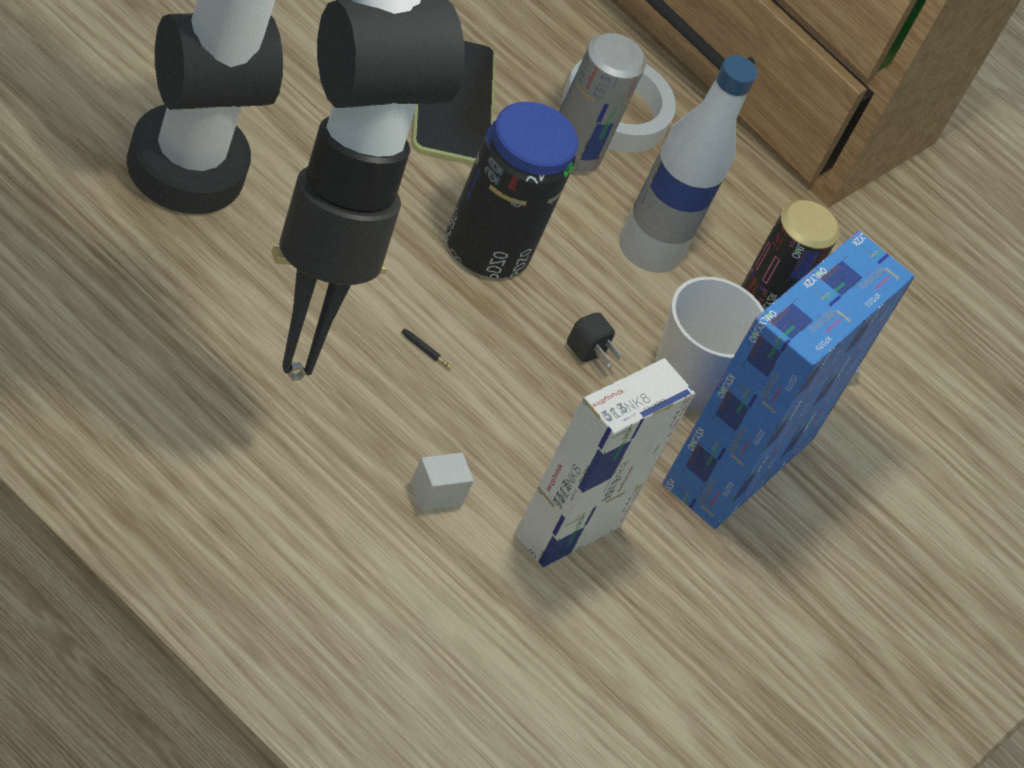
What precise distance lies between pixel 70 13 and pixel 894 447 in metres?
0.81

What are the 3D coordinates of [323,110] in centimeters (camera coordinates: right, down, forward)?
(-16.7, -24.2, 249.1)

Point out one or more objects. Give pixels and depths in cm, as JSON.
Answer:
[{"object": "box", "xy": [786, 378], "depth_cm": 218.6}, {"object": "block", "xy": [441, 481], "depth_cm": 223.1}]

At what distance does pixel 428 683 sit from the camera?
215.3cm

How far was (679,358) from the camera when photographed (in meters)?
2.35

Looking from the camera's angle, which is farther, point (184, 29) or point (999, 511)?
point (999, 511)

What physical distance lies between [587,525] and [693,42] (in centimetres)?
54.4

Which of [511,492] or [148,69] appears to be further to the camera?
[148,69]

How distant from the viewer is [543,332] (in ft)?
7.89

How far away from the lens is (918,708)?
2.27 meters

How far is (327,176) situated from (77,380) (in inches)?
12.07

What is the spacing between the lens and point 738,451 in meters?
2.26

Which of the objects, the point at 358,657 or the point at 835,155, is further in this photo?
the point at 835,155

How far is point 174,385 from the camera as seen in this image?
225.7 cm

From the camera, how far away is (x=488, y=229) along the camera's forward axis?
7.797 feet

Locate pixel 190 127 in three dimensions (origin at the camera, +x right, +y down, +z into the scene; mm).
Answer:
(-264, -211, 2319)

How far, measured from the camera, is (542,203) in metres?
2.35

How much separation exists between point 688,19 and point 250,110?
1.409ft
